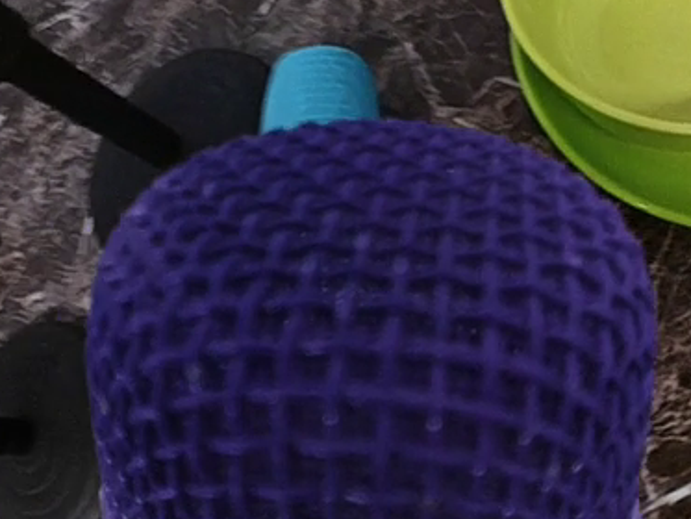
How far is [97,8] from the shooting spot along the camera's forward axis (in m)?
0.34

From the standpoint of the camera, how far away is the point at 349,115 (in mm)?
205

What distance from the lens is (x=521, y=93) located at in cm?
22.3

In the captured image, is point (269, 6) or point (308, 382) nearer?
point (308, 382)

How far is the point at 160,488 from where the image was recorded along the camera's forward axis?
56 millimetres

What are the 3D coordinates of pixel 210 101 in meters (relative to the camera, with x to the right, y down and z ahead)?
(-0.057, -0.065, 0.255)

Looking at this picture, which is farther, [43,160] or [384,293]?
[43,160]

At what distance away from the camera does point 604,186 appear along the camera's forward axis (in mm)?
185

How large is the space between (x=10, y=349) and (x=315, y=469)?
10.91 inches

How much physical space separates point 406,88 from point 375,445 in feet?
0.69

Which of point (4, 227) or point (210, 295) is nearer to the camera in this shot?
point (210, 295)

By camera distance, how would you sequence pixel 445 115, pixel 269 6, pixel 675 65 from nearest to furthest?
pixel 675 65, pixel 445 115, pixel 269 6

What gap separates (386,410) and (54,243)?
0.29 metres

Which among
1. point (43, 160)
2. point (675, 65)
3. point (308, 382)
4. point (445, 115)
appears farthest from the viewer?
point (43, 160)

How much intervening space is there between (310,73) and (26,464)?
0.679 feet

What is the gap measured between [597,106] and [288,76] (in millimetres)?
107

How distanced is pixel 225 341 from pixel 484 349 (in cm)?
2.1

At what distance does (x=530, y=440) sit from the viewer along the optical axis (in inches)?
2.03

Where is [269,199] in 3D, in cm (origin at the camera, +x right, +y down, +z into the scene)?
(-0.7, -0.6, 5.9)

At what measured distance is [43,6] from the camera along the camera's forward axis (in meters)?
0.36

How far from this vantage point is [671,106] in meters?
0.18

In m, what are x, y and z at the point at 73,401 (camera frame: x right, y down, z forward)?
(-0.115, 0.061, 0.248)

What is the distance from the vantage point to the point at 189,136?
252 millimetres
